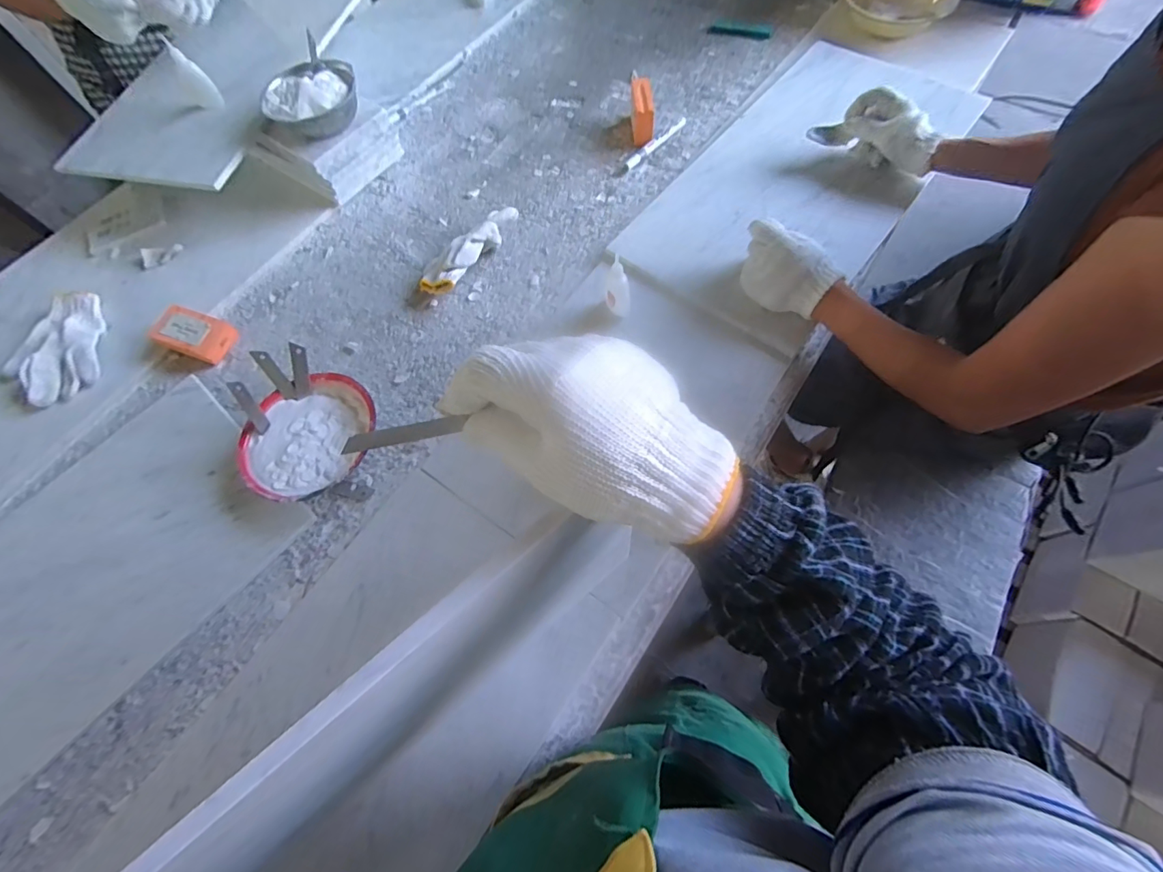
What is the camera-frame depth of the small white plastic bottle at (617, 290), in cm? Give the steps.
Opposite edges: (617, 257), (617, 317)
Actual span parallel to the image plane ≈ 7.9 cm
Span in pixels = 317 - 257 = 60 px
Focal length ≈ 490 px
Distance from the camera = focal length × actual span / span in pixels = 490 × 7.9 / 60 = 64.5 cm
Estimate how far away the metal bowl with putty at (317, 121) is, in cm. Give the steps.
Opposite edges: (260, 100), (357, 100)
Actual span parallel to the image plane ≈ 15.3 cm
Span in pixels = 357 - 260 = 97 px
Distance from the camera = focal length × actual span / span in pixels = 490 × 15.3 / 97 = 77.3 cm
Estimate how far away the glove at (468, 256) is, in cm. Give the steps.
Opposite edges: (421, 292), (514, 207)
Actual span parallel to the image plane ≈ 18.9 cm
Span in pixels = √((514 - 421)² + (292 - 207)²) = 126 px
Distance from the camera = focal length × actual span / span in pixels = 490 × 18.9 / 126 = 73.5 cm
